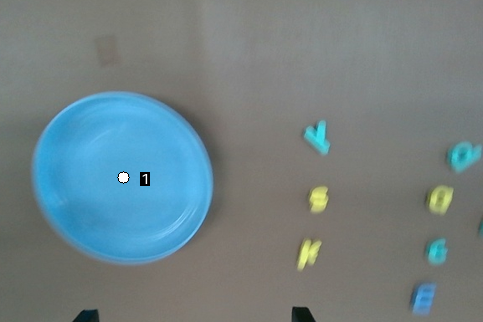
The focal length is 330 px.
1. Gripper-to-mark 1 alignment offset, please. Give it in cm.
You point straight at mark 1 after moving 10.0 centimeters left and 6.0 centimeters up.
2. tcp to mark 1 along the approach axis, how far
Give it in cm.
Depth-wise, along the approach, mark 1 lies in front of the fingers by 22.0 centimeters.
